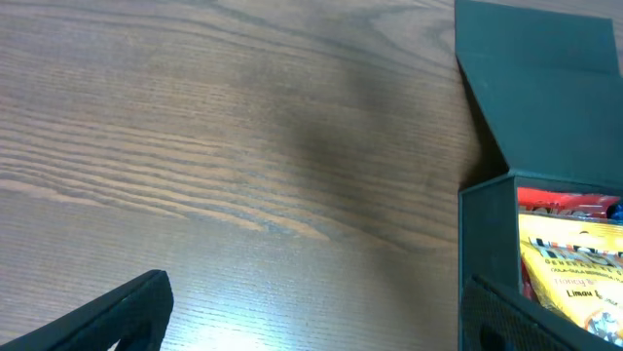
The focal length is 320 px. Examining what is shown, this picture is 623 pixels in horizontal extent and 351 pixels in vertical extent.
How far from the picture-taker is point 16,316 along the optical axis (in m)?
0.27

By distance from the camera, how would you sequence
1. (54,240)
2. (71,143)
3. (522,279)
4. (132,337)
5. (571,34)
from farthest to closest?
(571,34), (71,143), (54,240), (522,279), (132,337)

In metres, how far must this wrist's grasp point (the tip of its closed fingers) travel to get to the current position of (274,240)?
0.21

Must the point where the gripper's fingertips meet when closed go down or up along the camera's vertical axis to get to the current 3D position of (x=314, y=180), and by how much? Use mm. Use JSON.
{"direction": "up", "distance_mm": 29}

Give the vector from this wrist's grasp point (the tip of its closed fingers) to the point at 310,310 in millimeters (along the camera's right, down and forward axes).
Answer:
(-3, 89, 194)

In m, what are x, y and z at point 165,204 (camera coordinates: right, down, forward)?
(-0.142, 0.027, 0.303)

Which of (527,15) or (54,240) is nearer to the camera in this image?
(54,240)

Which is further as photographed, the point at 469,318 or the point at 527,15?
the point at 527,15

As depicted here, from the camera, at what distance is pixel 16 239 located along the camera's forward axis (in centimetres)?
28.6

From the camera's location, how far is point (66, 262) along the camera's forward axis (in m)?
0.28

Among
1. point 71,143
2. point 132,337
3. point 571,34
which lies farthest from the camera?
point 571,34

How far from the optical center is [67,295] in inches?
10.93

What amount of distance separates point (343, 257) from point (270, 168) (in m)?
0.11

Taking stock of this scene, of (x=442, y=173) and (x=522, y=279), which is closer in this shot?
(x=522, y=279)

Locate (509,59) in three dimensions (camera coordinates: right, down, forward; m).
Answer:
(0.227, -0.135, 0.363)

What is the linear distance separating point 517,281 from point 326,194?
17.2 cm

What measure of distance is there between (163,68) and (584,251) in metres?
0.43

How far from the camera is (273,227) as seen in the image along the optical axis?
305mm

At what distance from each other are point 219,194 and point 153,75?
5.87 inches

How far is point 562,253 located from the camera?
249mm

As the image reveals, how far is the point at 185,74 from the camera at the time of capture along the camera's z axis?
336 mm

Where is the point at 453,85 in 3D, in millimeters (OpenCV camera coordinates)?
(157, -103, 356)

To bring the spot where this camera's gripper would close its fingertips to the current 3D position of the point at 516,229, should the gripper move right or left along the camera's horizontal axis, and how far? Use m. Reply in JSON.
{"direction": "right", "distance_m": 0.156}

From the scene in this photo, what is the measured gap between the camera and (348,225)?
31.0 cm

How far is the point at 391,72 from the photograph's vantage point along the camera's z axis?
35.4cm

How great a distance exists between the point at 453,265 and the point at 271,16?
1.091 feet

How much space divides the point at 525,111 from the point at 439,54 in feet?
0.38
